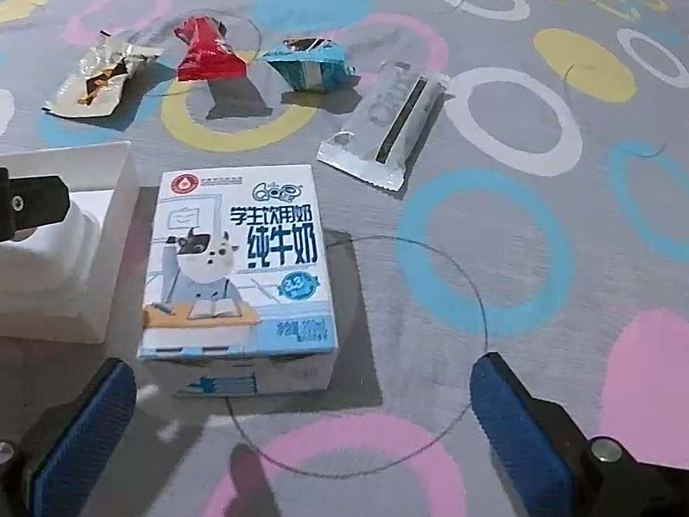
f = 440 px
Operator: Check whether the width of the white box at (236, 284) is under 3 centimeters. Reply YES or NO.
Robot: NO.
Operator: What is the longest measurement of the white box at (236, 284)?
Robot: ~8.8 centimeters.
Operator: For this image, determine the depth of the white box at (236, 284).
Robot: ~14.5 centimeters.
